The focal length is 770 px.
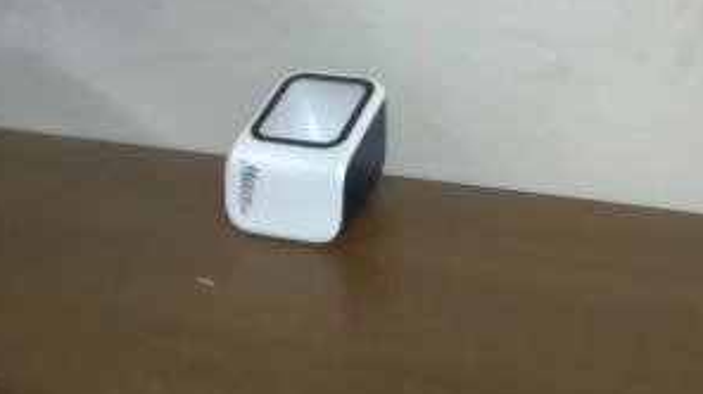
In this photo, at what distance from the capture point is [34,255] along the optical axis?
1.797ft

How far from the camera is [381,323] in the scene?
45.5 cm

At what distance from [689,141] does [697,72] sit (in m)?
0.052

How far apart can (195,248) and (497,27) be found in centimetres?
27.4

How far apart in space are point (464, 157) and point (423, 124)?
0.043m

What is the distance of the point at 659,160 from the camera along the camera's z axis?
0.574m

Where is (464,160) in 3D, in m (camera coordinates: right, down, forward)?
(0.094, -0.030, 0.634)

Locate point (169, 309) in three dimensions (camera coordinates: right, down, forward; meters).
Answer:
(-0.109, 0.069, 0.478)

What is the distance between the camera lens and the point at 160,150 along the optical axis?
0.730 metres

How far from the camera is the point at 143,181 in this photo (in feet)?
2.180

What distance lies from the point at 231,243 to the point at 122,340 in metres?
0.129

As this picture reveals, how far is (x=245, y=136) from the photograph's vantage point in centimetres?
56.6

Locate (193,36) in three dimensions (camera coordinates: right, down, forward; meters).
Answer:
(-0.130, -0.134, 0.683)

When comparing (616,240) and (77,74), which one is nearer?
(616,240)

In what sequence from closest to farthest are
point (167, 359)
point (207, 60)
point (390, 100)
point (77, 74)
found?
point (167, 359)
point (390, 100)
point (207, 60)
point (77, 74)

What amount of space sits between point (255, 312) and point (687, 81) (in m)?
0.347

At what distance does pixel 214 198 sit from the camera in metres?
0.630

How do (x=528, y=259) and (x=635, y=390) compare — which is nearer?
(x=635, y=390)

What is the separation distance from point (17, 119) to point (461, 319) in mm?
532

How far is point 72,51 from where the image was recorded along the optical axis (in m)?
0.735

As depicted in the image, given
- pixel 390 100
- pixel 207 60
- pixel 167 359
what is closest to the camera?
pixel 167 359

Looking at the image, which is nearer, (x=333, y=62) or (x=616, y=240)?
(x=616, y=240)

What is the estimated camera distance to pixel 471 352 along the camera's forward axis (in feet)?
1.389
